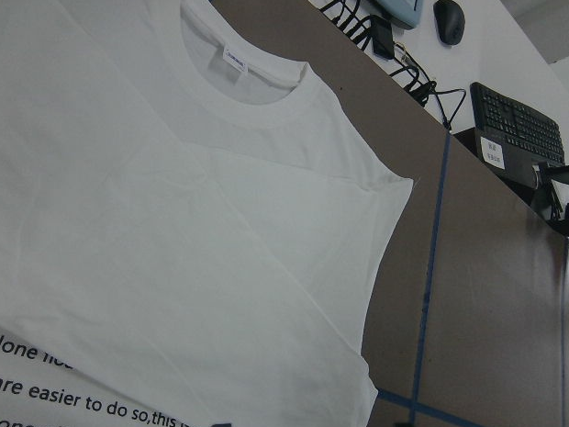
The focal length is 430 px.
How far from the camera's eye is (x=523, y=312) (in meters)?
0.701

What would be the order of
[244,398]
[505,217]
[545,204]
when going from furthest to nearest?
[545,204] > [505,217] > [244,398]

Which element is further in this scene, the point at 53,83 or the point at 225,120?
the point at 225,120

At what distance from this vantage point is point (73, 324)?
292 mm

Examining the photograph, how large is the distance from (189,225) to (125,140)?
8.5cm

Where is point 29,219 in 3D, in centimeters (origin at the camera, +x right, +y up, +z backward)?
(-17.3, -0.4, -28.8)

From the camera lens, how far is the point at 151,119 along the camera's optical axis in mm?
360

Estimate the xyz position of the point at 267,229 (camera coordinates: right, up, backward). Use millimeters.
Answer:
(-16, -15, -411)

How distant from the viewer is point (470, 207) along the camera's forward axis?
0.660 m

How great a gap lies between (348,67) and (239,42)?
16.4 centimetres

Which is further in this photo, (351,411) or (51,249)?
(351,411)

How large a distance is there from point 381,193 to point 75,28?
1.175 ft

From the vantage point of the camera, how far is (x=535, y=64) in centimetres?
124.8

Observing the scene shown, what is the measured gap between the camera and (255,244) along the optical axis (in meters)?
0.398

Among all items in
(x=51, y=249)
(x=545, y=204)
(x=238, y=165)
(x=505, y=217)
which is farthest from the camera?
(x=545, y=204)

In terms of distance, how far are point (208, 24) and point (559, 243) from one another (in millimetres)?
797

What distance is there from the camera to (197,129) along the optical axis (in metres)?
0.386

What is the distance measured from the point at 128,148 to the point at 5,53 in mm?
104

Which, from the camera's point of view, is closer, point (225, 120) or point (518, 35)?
point (225, 120)

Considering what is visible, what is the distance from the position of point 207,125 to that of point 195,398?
0.771 feet

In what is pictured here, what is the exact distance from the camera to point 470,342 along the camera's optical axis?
1.935ft

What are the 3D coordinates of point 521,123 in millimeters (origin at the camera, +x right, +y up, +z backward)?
(585, 222, -1053)

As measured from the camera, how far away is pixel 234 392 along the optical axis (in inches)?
14.07
